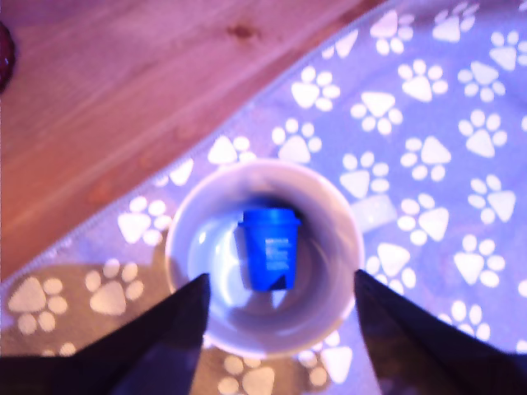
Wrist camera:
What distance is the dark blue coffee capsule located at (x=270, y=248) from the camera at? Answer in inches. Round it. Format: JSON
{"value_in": 8}

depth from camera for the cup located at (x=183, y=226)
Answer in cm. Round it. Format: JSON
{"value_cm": 16}

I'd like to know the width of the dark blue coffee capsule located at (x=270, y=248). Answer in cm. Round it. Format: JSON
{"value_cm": 3}

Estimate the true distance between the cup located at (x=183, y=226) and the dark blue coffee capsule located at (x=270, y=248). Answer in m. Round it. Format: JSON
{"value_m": 0.05}

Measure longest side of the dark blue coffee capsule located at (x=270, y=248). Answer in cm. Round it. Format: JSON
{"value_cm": 4}

